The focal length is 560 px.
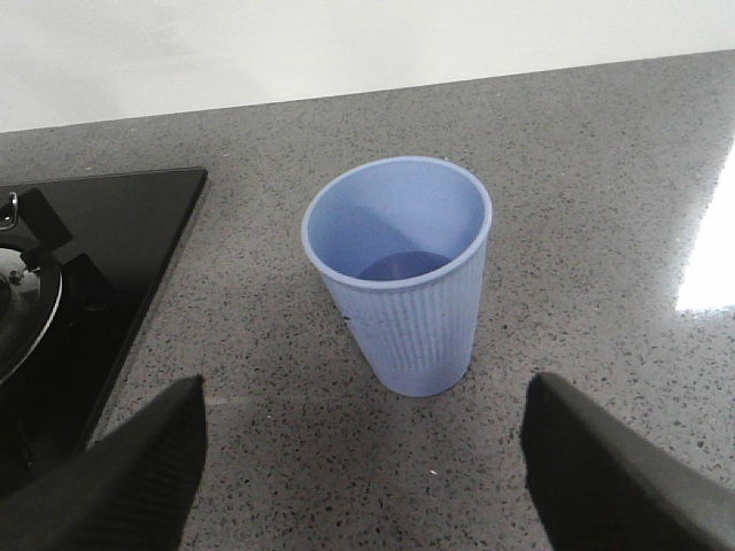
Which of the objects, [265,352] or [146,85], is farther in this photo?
[146,85]

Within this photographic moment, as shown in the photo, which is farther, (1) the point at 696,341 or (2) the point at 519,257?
(2) the point at 519,257

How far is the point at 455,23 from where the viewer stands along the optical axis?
479 mm

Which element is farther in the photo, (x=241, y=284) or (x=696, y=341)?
(x=241, y=284)

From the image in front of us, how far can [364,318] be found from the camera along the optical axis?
23.8cm

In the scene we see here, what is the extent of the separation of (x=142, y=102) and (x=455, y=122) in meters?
0.309

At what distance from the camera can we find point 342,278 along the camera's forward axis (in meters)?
0.221

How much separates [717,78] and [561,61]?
0.122m

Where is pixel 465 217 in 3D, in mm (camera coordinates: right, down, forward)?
(44, -22, 264)

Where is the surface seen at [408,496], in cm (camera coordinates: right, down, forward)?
(1.7, 11.0, 26.6)

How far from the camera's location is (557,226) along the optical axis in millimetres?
370

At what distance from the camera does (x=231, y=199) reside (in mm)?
453

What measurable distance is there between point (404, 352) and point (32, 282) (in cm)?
29.4

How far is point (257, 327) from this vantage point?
13.95 inches

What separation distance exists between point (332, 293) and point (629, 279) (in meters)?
0.190

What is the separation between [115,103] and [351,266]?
39.6cm

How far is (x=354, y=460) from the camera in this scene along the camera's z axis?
11.15 inches

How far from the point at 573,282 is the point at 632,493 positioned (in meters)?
0.274

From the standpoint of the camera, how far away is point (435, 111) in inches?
19.10

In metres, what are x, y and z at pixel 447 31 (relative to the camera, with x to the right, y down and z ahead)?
(0.065, -0.199, 0.485)

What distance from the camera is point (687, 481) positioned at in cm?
7.5

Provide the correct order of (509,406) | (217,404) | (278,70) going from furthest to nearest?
(278,70) → (217,404) → (509,406)

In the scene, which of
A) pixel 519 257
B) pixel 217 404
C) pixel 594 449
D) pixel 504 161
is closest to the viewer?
pixel 594 449
